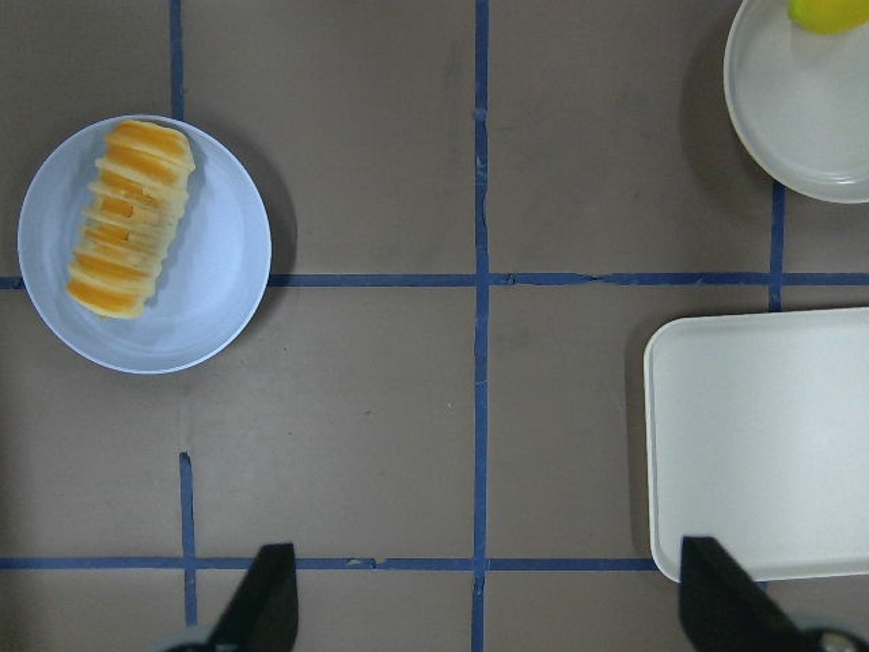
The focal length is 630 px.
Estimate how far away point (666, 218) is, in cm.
51.0
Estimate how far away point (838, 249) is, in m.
0.510
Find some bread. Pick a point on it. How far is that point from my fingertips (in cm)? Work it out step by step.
Where the fingertips would meet: pixel (483, 553), depth ~ 16.0 cm
Bread: pixel (133, 211), depth ~ 46.9 cm
Ahead = object depth - fingertip depth = 46.9 - 16.0 = 30.9 cm
Right of the fingertips ~ -23.8 cm
Down from the fingertips ~ -14.3 cm
Straight-line distance = sqrt(ahead**2 + right**2 + down**2) = sqrt(30.9**2 + (-23.8)**2 + (-14.3)**2) = 41.5 cm
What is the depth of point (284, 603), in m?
0.136
